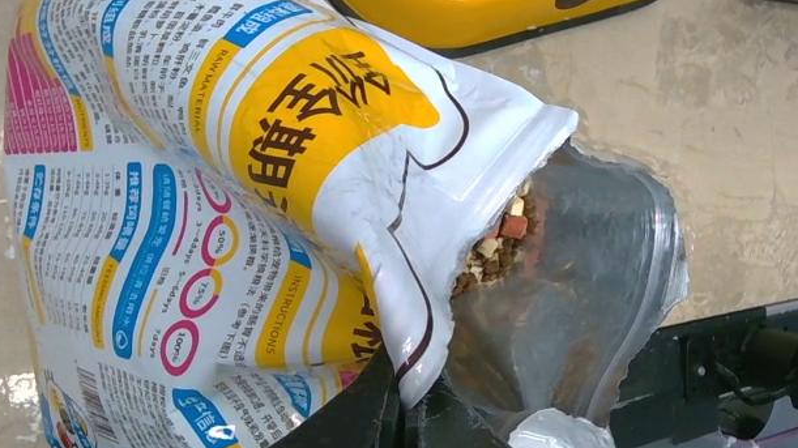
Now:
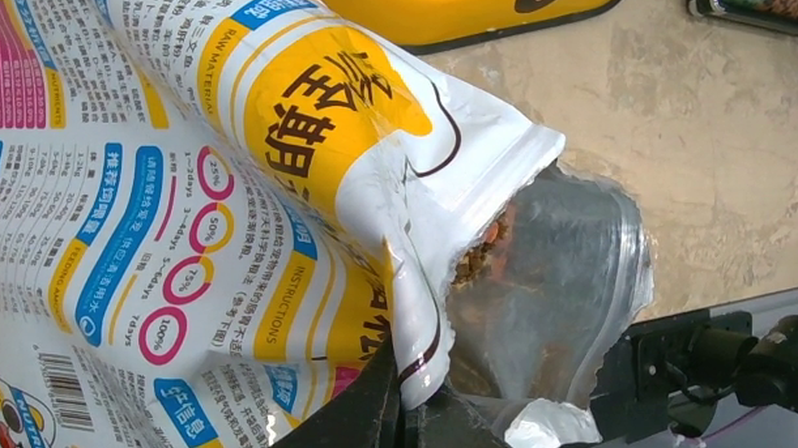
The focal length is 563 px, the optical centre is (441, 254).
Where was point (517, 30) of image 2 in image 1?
[560, 27]
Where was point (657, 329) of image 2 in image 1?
[707, 329]
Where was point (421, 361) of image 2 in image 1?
moved
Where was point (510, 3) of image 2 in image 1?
[550, 0]
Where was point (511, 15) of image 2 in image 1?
[552, 11]
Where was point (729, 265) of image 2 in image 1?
[789, 262]
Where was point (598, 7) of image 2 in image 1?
out of view
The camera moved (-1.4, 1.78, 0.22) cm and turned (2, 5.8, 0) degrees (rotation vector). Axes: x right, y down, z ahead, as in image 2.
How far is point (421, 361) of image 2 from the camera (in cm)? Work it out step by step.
Match in image 1: it moved, so can't triangulate
Estimated depth ≈ 11.4 cm
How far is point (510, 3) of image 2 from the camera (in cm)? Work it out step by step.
Match in image 1: (550, 0)
Lens distortion: small
Corrected for the turn = (550, 0) rotated by (-2, -5.8, 0) degrees = (491, 27)
Parallax in y = 27 − 3 = 24 px
Pixels from centre = 27 − 254 = -227 px
Depth = (focal length × move down − pixels from centre × move ahead) ÷ parallax = (563 × 1.78 − (-227) × 0.22) ÷ 24 = (1002.14 − (-49.94)) ÷ 24 = 1052.08 ÷ 24 = 43.8 cm
